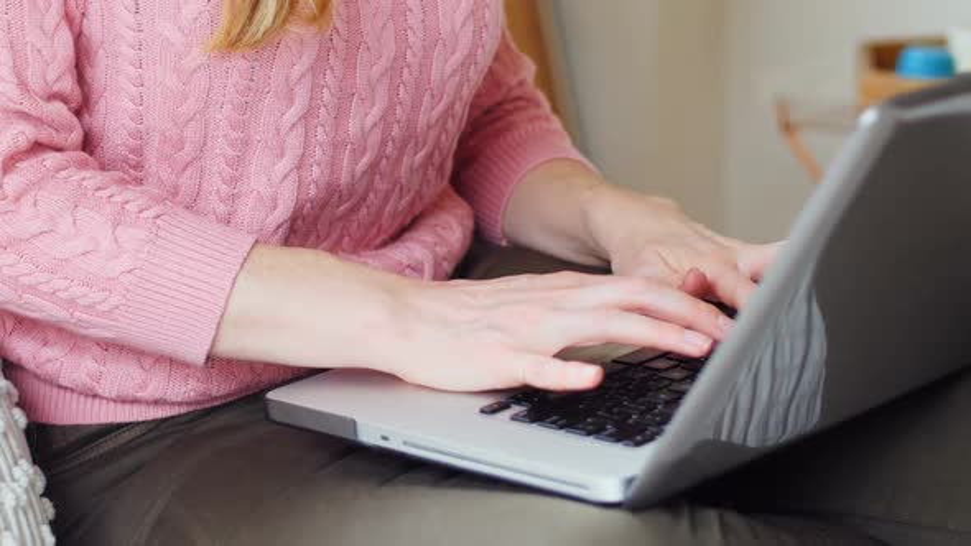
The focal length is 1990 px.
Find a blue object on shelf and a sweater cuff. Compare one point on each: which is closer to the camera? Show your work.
Blue object on shelf: pixel (927, 63), depth ≈ 199.3 cm
Sweater cuff: pixel (183, 286), depth ≈ 109.7 cm
Depths: 109.7 < 199.3
Answer: sweater cuff
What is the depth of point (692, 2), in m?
2.519
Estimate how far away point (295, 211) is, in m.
1.205
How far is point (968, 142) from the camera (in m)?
0.897
